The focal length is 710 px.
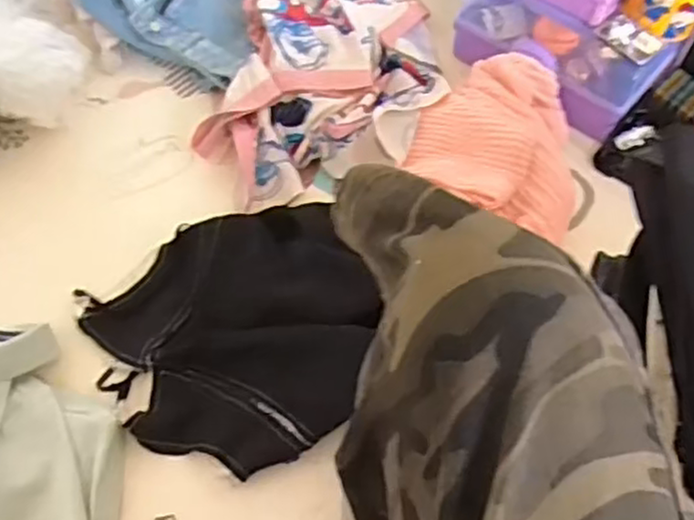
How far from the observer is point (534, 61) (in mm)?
883

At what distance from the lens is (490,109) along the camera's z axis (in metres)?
0.85

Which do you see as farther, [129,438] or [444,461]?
[129,438]

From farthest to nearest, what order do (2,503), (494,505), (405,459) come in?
(2,503) → (405,459) → (494,505)

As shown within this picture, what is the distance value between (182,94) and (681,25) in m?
0.63

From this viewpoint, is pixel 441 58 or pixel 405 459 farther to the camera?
pixel 441 58

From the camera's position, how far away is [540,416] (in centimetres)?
27.5

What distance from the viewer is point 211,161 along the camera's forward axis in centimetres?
87.9

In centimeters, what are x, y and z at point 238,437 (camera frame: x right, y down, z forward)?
(-10.7, 17.5, 70.5)

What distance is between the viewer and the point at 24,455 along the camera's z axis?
0.68 metres

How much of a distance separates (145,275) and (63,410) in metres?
0.18

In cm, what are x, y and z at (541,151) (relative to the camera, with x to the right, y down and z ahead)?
(22.9, -12.7, 83.1)

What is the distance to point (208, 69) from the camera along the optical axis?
0.93 m

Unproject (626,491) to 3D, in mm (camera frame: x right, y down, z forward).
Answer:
(110, 91, 278)

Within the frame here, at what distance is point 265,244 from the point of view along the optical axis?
83.3 centimetres

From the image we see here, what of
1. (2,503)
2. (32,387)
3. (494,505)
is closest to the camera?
(494,505)

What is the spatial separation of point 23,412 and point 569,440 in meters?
0.59

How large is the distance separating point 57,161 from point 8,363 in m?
0.29

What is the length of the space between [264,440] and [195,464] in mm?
71

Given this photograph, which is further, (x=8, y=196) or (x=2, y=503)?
(x=8, y=196)

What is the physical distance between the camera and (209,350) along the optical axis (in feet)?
2.41

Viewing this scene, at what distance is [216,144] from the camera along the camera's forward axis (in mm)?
882

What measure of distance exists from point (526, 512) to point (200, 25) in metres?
0.87
